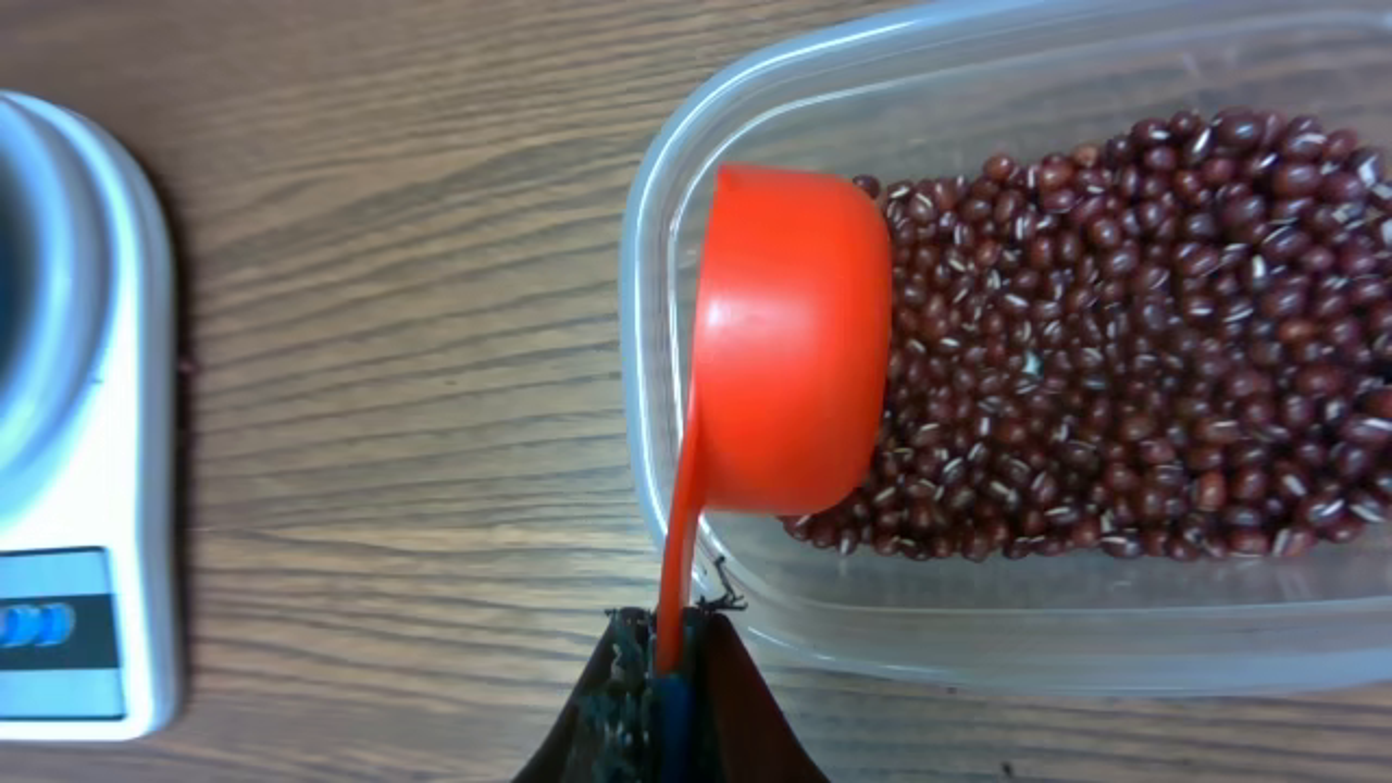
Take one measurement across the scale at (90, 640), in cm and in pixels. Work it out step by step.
Actual size: about 20.3 cm
Opposite edges: (90, 122), (90, 738)
Size in the image = 738 - 122 = 616 px
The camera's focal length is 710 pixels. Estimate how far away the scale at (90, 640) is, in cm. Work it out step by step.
Distance from the camera = focal length * actual size / size in the image = 710 * 20.3 / 616 = 23.4 cm
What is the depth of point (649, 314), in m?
0.131
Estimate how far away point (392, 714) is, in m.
0.216
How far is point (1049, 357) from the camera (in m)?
0.163
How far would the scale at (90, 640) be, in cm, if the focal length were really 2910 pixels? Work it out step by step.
Distance from the camera = focal length * actual size / size in the image = 2910 * 20.3 / 616 = 95.9 cm
